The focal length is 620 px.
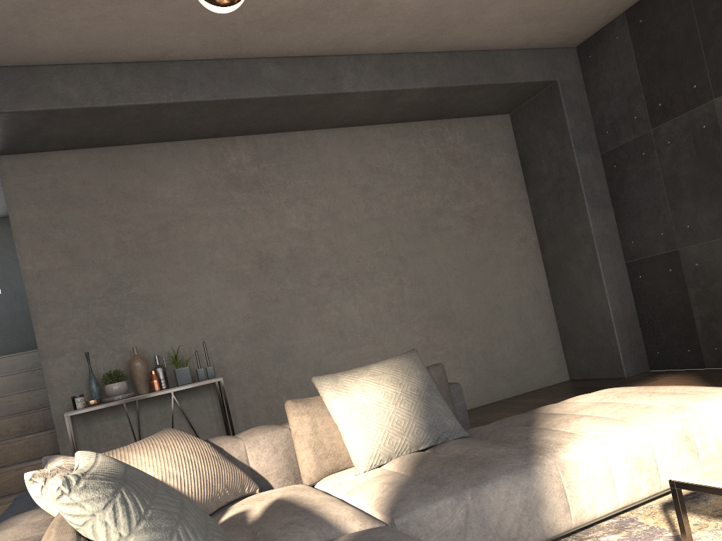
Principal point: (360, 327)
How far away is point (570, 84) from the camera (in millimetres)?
5658

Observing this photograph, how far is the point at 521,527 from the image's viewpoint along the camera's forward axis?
2.06 metres

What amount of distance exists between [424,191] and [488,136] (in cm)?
97

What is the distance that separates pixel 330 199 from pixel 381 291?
0.92m

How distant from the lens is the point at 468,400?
229 inches

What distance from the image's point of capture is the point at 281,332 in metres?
5.21

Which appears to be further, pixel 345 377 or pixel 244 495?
pixel 345 377

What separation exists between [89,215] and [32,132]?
27.4 inches

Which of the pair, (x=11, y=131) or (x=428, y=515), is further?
(x=11, y=131)

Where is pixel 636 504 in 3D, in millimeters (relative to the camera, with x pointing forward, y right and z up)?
(2292, 1014, -653)

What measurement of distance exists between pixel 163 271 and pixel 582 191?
3699 mm

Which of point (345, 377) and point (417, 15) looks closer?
point (345, 377)

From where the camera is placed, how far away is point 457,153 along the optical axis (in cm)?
602

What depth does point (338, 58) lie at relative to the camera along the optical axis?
4.82 metres

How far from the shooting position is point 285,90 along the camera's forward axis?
15.2ft

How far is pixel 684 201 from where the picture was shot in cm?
503

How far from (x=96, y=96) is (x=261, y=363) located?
229 cm

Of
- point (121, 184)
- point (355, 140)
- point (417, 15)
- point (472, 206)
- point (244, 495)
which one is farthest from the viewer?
point (472, 206)

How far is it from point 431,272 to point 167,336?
2425 millimetres

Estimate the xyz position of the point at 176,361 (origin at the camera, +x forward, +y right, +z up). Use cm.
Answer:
(475, -141, -26)

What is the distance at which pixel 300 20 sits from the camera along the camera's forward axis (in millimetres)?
4195

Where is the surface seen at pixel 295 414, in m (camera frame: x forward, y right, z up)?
(2.64, -0.28, -0.37)

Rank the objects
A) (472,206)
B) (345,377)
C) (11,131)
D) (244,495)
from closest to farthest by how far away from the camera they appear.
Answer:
(244,495), (345,377), (11,131), (472,206)
